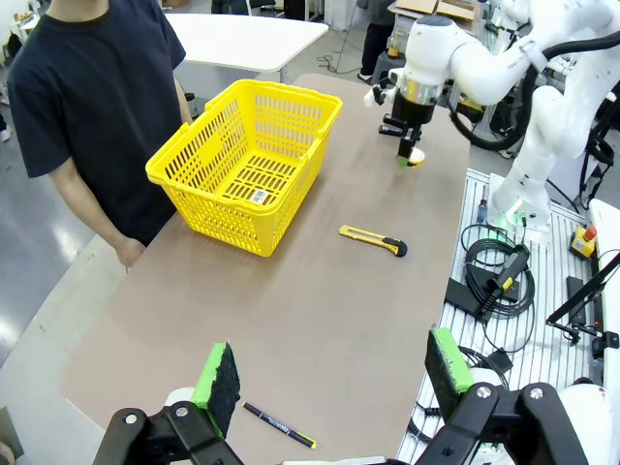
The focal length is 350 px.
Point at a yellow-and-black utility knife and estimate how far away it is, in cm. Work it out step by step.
Location: (394, 246)
Edge pixels: (342, 226), (406, 251)
Span in the image = sqrt((406 - 342)^2 + (251 - 226)^2) = 69 px
Actual span ≈ 14.1 cm
Depth = focal length * actual span / span in the image = 350 * 14.1 / 69 = 71.5 cm
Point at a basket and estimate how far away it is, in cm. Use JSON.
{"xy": [237, 171], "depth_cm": 81.3}
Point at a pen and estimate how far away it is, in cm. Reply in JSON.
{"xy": [297, 436], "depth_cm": 47.7}
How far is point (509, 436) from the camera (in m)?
0.086
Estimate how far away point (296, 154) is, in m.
0.820
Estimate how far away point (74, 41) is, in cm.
48.2
